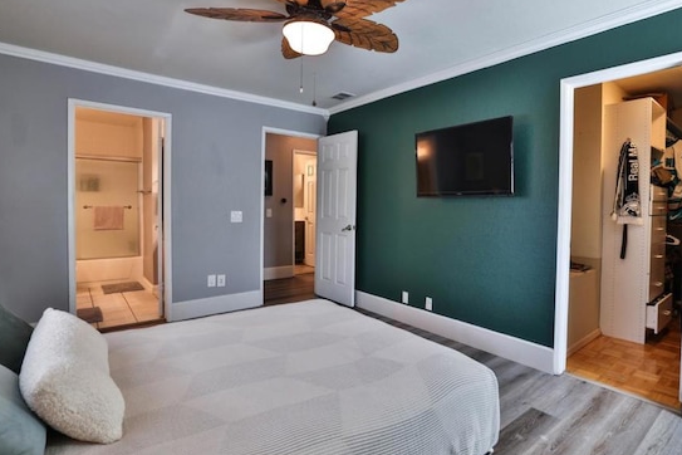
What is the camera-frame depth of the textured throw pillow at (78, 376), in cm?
99.6
